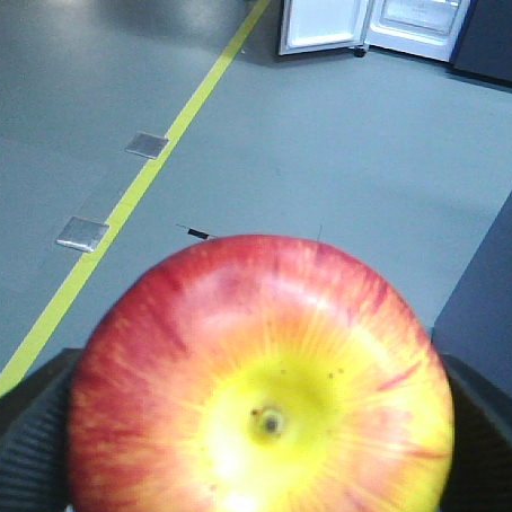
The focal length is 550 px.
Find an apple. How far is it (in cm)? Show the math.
Position in the image: (261, 394)
Edges: (71, 387), (448, 387)
Size in pixels = 448 - 71 = 377 px
True size ≈ 7.1 cm
Distance = focal length * true size / size in pixels = 550 * 7.1 / 377 = 10.4 cm
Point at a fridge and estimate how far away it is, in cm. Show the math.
Position in the image: (416, 27)
Edges: (281, 31), (459, 31)
Size in pixels = 459 - 281 = 178 px
True size ≈ 74.9 cm
Distance = focal length * true size / size in pixels = 550 * 74.9 / 178 = 231.4 cm
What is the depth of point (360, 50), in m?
2.401
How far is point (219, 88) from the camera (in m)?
2.206
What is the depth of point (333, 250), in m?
0.113
